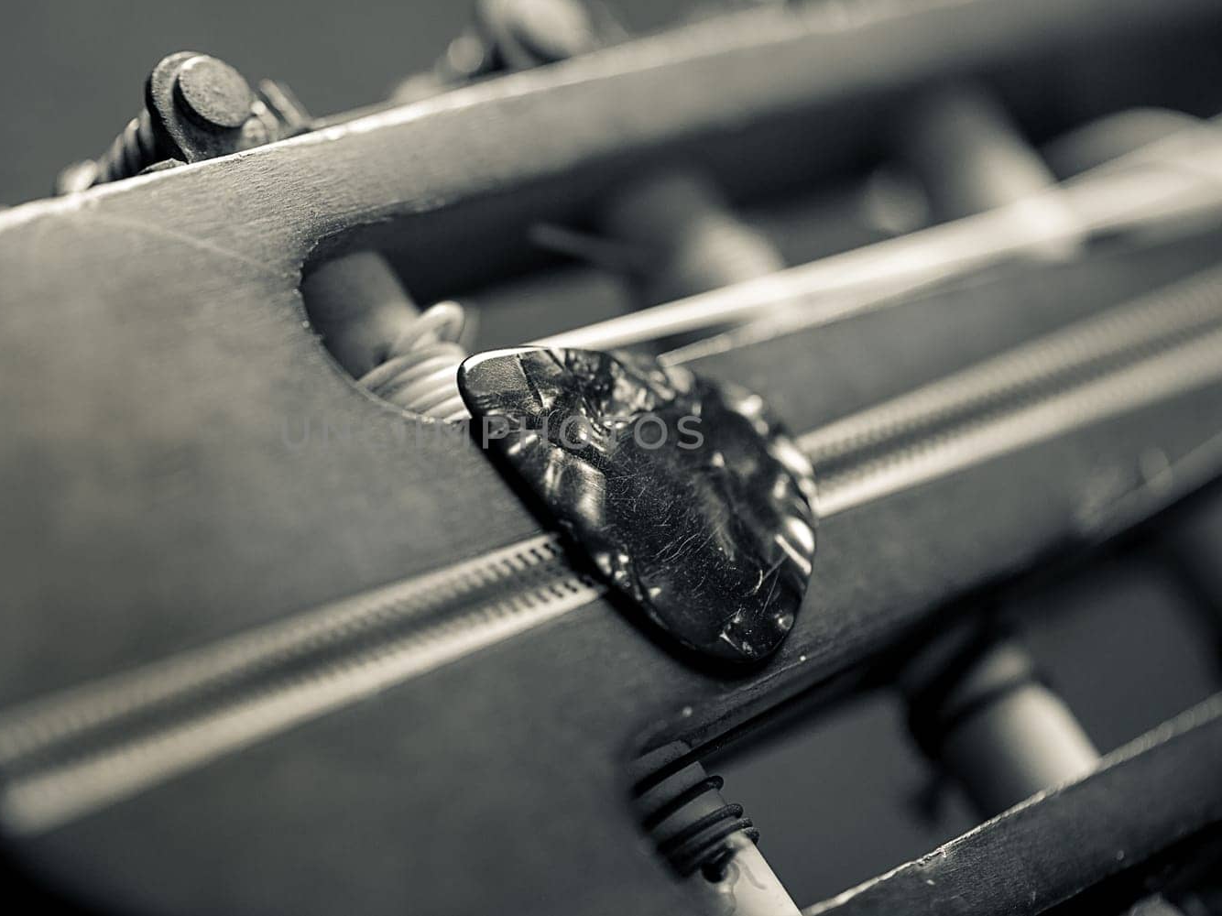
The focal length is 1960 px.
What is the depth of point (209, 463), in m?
0.15
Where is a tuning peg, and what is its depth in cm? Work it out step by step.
Pixel: (190, 119)
Edge pixels: (59, 175), (284, 87)
Span in pixels = sqrt((284 - 59)**2 + (175 - 87)**2) = 242 px
Real span ~ 2.0 cm
Depth = focal length * real span / span in pixels = 1960 * 2.0 / 242 = 16.2 cm
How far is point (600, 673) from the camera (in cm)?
15.3
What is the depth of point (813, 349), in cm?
17.7
